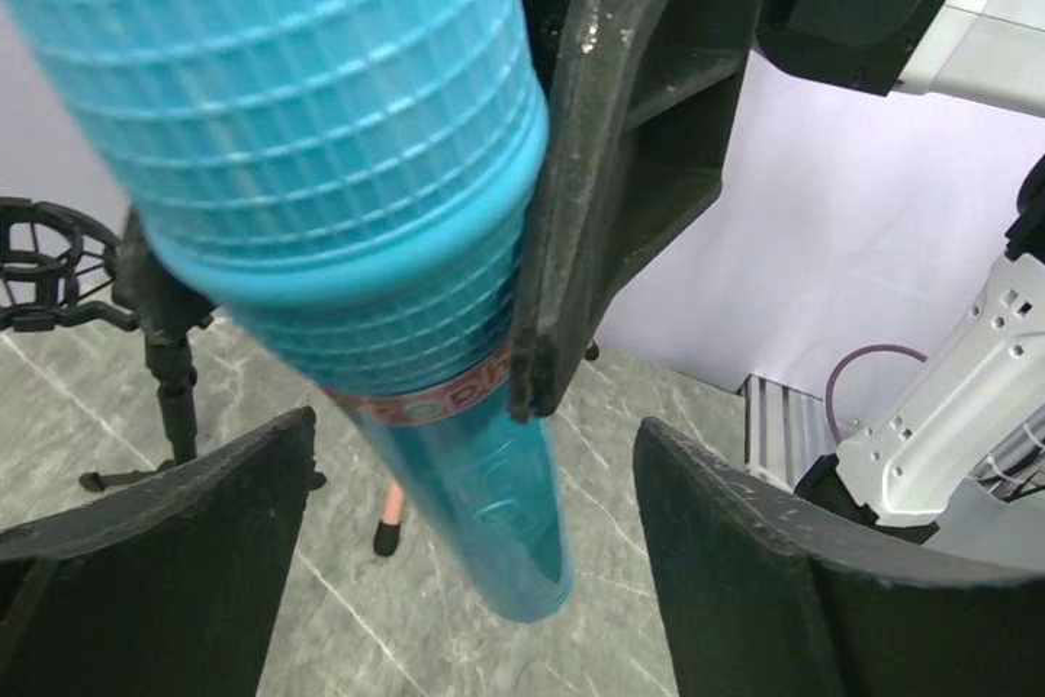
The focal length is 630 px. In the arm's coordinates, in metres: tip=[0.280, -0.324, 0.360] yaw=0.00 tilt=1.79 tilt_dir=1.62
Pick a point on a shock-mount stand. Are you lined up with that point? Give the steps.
Shock-mount stand: pixel (7, 262)
Spot straight below the gripper: below the picture
Gap right in the picture ≈ -0.230 m
Gap up in the picture ≈ 0.166 m
Picture right, in the arm's axes = (cos(yaw), sin(yaw)) = (cos(0.00), sin(0.00)) = (1.000, 0.000)
Picture up, in the arm's axes = (-sin(yaw), cos(yaw)) = (0.000, 1.000)
Move = gap right × picture right + gap up × picture up = -0.230 × (1.000, 0.000) + 0.166 × (0.000, 1.000) = (-0.230, 0.166) m
New position = tip + move = (0.280, -0.324) + (-0.230, 0.166) = (0.050, -0.158) m
Distance to move = √((-0.230)² + 0.166²) = 0.284 m
Lined up (within 0.02 m)? 0.284 ≥ 0.02, so no
